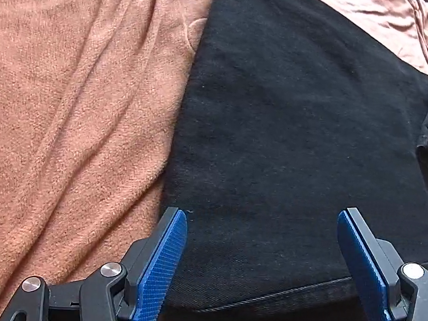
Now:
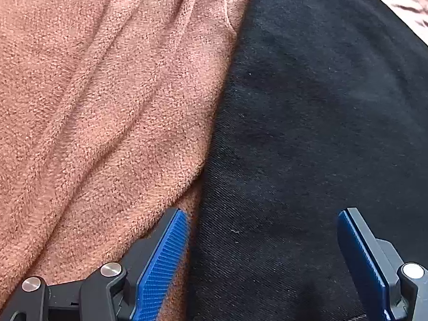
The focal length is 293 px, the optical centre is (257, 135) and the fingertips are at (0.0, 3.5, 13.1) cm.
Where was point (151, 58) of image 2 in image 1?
[123, 79]
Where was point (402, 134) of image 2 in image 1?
[356, 129]
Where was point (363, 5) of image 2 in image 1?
[315, 16]
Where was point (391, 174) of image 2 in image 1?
[344, 166]
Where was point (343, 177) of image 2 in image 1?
[292, 169]
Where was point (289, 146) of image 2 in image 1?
[239, 143]
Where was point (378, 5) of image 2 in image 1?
[330, 14]
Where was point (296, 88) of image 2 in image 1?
[246, 95]
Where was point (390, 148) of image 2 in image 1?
[343, 142]
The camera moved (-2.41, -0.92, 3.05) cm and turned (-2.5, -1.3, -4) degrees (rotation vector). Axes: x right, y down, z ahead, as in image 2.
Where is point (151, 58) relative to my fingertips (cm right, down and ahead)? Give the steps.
Same point in image 1: (123, 79)
Lens distortion: too large to triangulate
Depth ≈ 14.2 cm
Right of the camera ≈ -5.6 cm
Down from the camera ≈ -4.0 cm
Offset = (right, down, depth) − fingertips = (-5.6, -4.0, 14.2) − (0.0, 3.5, 13.1) = (-5.6, -7.5, 1.1) cm
Between the fingers? no
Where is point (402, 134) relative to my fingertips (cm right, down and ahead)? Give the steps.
Same point in image 1: (356, 129)
Lens distortion: too large to triangulate
Depth ≈ 20.0 cm
Right of the camera ≈ 10.8 cm
Down from the camera ≈ -0.1 cm
Offset = (right, down, depth) − fingertips = (10.8, -0.1, 20.0) − (0.0, 3.5, 13.1) = (10.8, -3.6, 6.9) cm
Between the fingers? no
